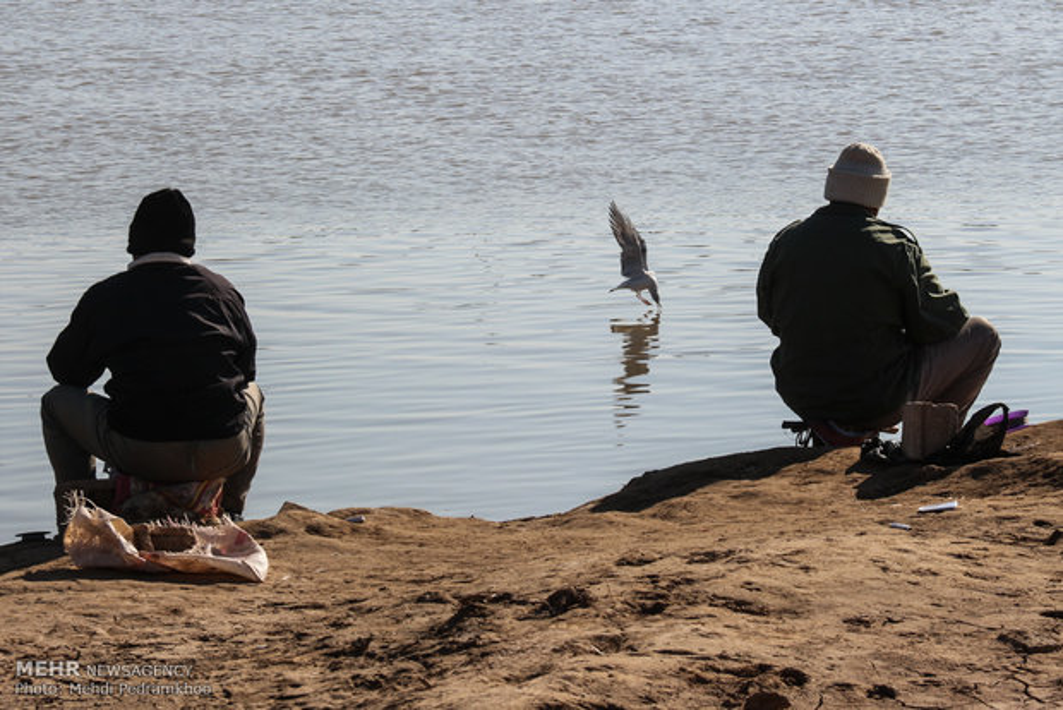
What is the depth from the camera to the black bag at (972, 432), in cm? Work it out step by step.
Edges: (1003, 403), (942, 465)
Real size across the line of sight ≈ 30.8 cm
Apparent size = √((1003 - 942)² + (465 - 403)²) = 87 px
Focal length ≈ 3230 px
Distance from the camera = focal length × real size / apparent size = 3230 × 30.8 / 87 = 1143.5 cm
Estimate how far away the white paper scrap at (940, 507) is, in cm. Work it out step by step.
Edges: (916, 511), (959, 504)
Real size across the line of sight ≈ 13.2 cm
Apparent size = √((959 - 916)² + (511 - 504)²) = 44 px
Distance from the camera = focal length × real size / apparent size = 3230 × 13.2 / 44 = 969.0 cm
